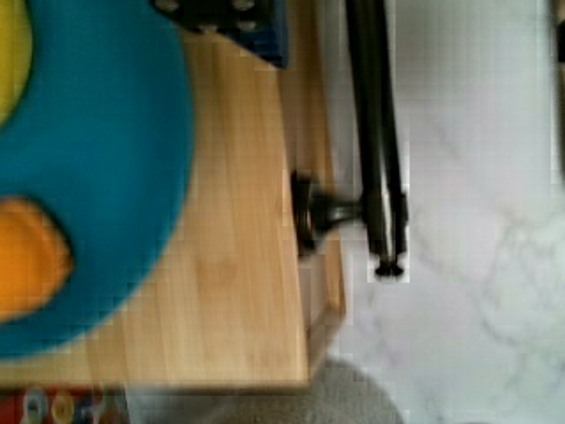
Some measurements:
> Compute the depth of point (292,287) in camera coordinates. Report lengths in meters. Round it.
0.26m.
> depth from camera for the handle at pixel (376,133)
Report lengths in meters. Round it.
Around 0.28m.
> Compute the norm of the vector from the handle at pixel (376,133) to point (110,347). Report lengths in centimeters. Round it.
It's about 18cm.
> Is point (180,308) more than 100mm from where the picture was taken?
Yes.
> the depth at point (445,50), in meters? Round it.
Around 0.35m.
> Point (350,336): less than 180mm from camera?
No.
